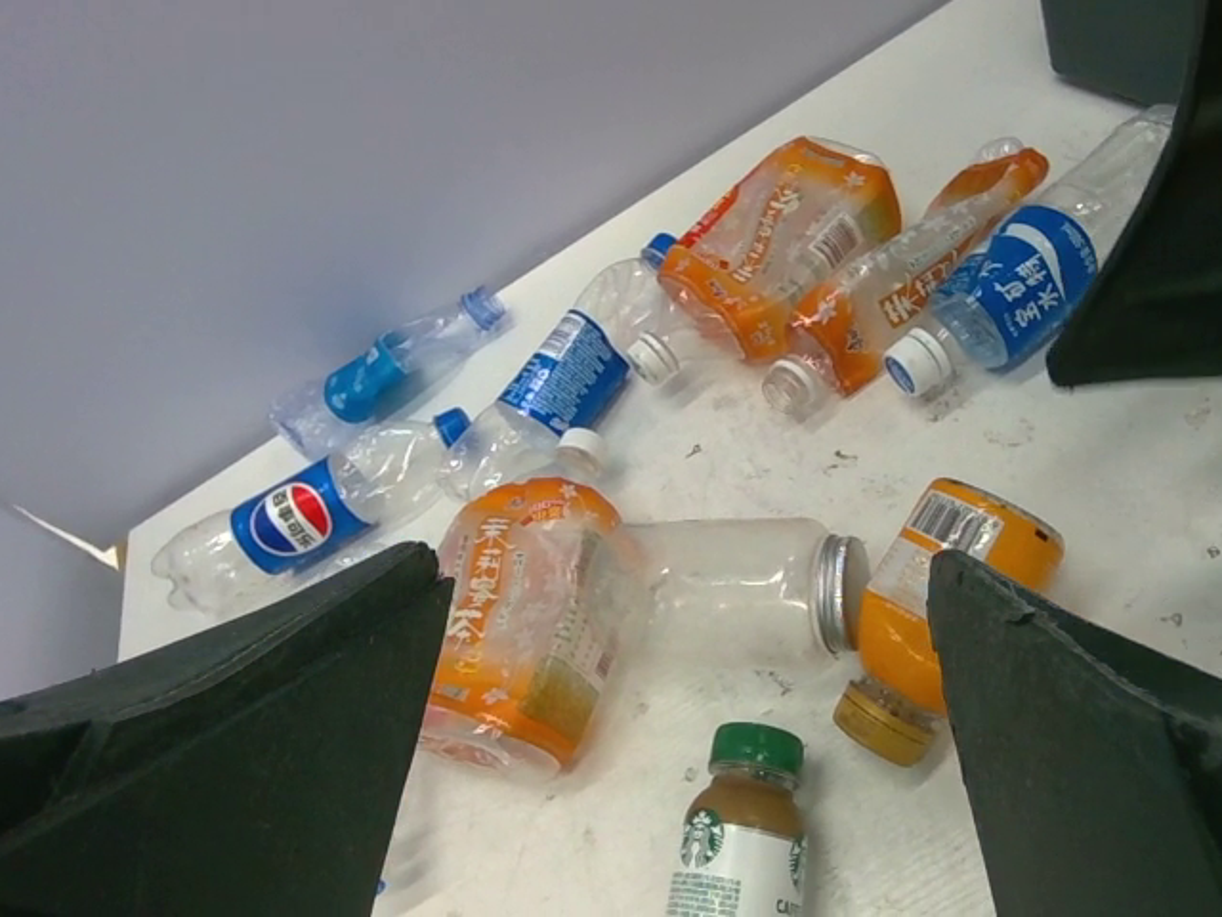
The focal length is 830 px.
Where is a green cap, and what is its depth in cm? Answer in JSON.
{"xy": [751, 744], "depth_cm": 34.6}
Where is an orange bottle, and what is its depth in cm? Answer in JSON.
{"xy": [806, 214], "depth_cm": 50.5}
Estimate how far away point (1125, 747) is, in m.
0.08
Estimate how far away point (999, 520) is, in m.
0.33
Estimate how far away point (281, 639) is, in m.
0.10
